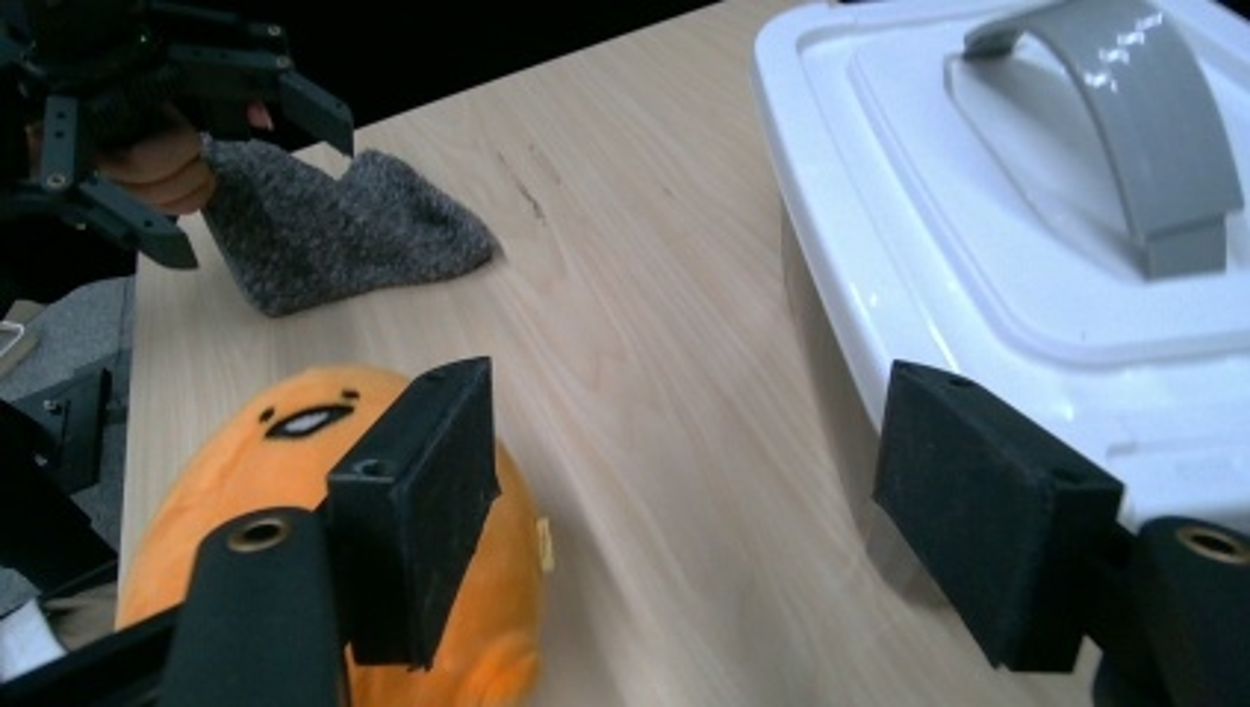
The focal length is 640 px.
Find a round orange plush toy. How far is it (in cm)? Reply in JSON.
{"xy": [257, 469], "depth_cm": 19.0}
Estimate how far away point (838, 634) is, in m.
0.24
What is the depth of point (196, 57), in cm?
28.4
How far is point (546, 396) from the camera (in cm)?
32.9
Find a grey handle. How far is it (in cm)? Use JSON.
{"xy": [1112, 39], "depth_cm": 16.2}
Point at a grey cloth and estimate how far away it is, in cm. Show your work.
Position in the image: (322, 240)
Edge pixels: (210, 228), (487, 228)
Apparent size = 487 - 210 = 277 px
Physical size: about 15.5 cm
Distance from the camera = focal length * physical size / apparent size = 640 * 15.5 / 277 = 35.8 cm
